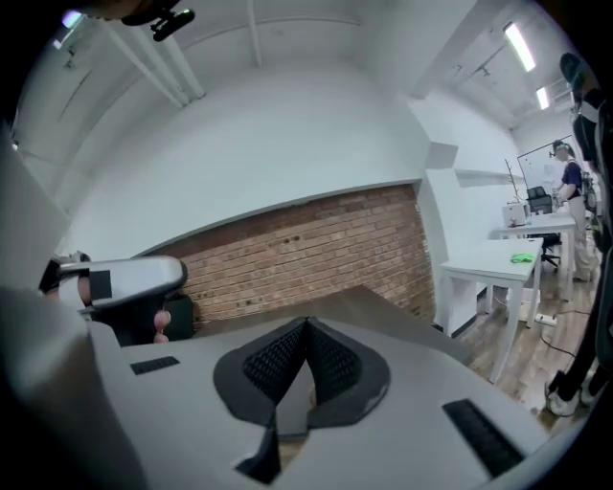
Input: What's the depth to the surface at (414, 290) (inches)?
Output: approximately 38 inches
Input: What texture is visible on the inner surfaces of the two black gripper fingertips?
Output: The inner surfaces of the fingertips have a fine, grid-like texture of small raised bumps.
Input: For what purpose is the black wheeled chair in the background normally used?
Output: It is normally used for sitting, typically while working at a desk.
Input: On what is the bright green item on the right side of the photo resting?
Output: The bright green item is resting on top of a white table.
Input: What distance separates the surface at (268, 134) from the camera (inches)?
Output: approximately 32 inches
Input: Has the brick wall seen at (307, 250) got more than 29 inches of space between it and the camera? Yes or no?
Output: yes
